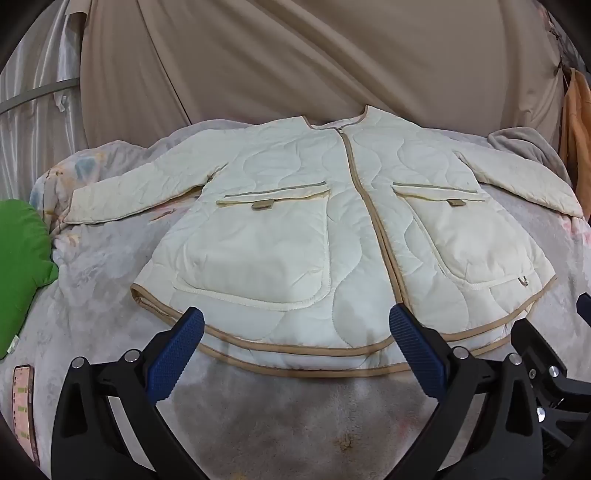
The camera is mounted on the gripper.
### From the viewpoint of this shot, is the beige curtain at (314,55) under 60 centimeters away? Return JSON.
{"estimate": true}

### Estimate the distance between the camera and the cream quilted jacket at (296,222). [centimeters] Return JSON.
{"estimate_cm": 21.6}

### The grey blanket at (288,414) nearer to the lens than the spot at pixel (230,282)? Return JSON.
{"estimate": true}

### Find the real distance, not the image one, between the spot at pixel (346,223) and the cream quilted jacket at (296,222). [centimeters] Return JSON.
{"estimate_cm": 4.9}

